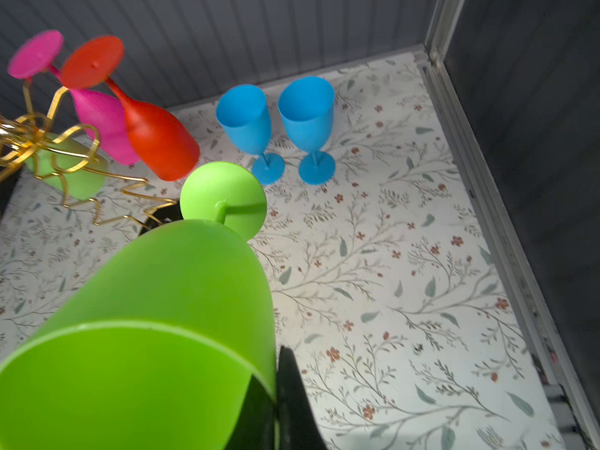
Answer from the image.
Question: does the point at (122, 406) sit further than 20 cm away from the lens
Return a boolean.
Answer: False

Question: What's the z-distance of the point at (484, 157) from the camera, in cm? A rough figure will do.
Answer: Roughly 52 cm.

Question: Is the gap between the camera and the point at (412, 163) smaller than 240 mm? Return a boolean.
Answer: False

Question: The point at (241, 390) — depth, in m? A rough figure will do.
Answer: Roughly 0.10 m.

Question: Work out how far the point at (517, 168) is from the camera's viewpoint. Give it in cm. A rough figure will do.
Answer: Roughly 44 cm.

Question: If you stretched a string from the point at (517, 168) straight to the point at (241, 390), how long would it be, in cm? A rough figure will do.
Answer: Roughly 52 cm.

